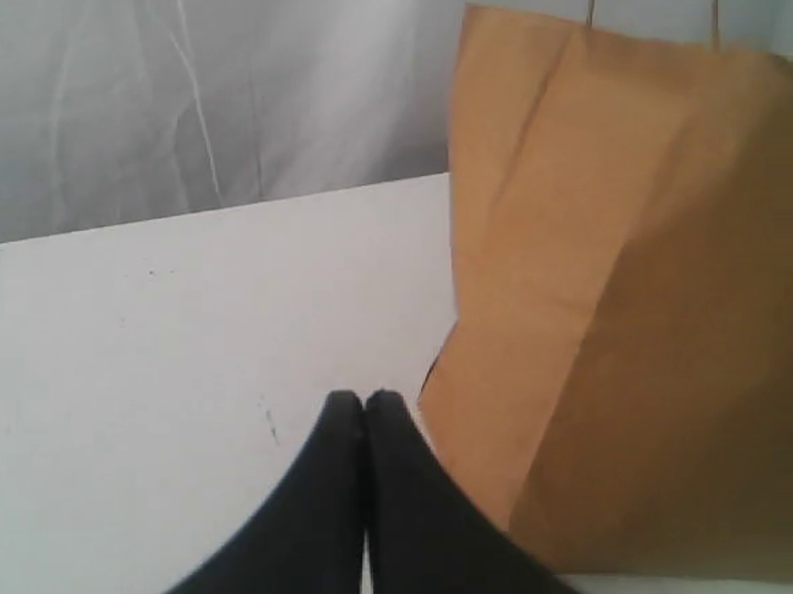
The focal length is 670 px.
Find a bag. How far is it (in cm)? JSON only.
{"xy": [606, 403], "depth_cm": 30.6}
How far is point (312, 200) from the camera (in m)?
0.669
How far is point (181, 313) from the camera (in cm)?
53.7
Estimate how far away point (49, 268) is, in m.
0.577
